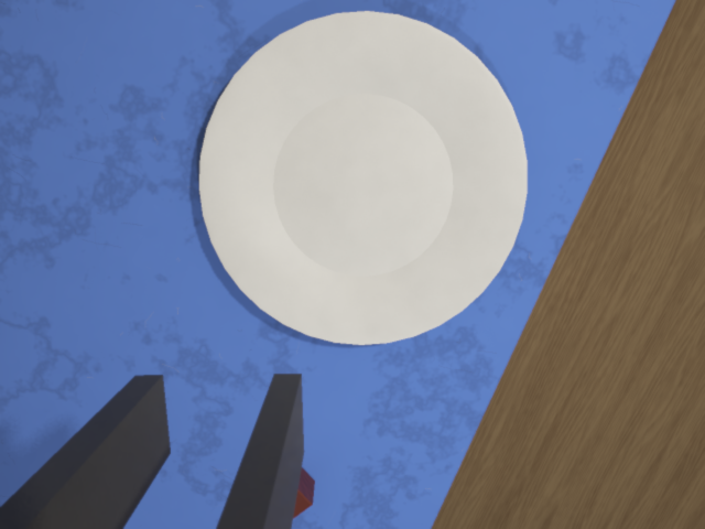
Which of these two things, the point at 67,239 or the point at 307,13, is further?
the point at 67,239

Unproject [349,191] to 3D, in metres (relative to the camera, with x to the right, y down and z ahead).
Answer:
(-0.002, -0.051, 0.330)

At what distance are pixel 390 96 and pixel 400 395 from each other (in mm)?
218

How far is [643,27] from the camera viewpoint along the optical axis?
31.7 centimetres

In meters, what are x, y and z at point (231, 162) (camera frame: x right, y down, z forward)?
(-0.080, -0.068, 0.316)

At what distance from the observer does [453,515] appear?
1.458 metres

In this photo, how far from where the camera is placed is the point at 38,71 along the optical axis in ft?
1.034

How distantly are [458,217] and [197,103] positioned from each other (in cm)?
19.4

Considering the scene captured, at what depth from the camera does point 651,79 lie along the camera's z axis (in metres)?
1.223

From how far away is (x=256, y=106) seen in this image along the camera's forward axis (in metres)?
0.310

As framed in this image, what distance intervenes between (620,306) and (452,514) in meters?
0.795

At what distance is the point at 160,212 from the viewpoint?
13.16 inches

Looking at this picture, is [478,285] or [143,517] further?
[143,517]

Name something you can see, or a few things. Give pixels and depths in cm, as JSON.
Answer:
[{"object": "plate", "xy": [362, 177], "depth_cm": 32.8}]

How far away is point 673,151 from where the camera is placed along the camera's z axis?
1.259m

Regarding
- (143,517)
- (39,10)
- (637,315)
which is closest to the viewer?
(39,10)

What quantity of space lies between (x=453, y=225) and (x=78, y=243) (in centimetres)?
26.5

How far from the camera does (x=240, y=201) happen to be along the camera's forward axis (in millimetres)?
322
